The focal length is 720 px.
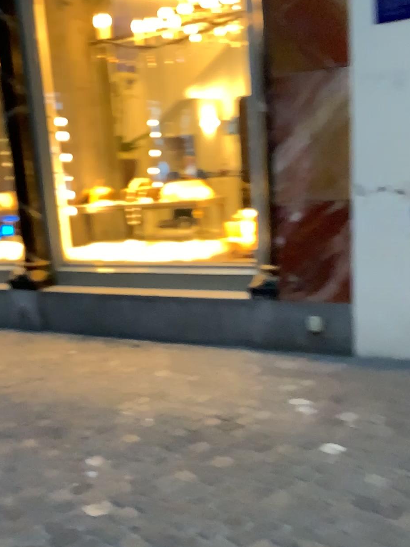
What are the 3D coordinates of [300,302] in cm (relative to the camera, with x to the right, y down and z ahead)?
(56, 17, 430)

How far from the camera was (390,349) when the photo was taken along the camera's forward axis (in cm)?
406

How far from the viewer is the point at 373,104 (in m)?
3.90

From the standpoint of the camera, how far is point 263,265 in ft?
14.5

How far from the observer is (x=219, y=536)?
2353mm

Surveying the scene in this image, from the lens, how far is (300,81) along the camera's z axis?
4067 millimetres

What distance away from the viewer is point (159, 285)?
192 inches

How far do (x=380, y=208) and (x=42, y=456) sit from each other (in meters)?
2.19

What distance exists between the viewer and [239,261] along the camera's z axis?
15.5 feet

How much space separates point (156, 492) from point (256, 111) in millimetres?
2406

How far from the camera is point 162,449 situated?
308 centimetres

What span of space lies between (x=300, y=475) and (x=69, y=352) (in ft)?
7.72

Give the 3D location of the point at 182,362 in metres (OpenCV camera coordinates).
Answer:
(-0.13, 0.54, 4.34)

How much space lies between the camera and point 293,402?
3.52 meters

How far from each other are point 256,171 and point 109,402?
5.33 feet

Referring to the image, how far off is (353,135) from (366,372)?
127cm

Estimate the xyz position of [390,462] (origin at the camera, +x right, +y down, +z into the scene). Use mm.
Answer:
(718, 734, 2798)
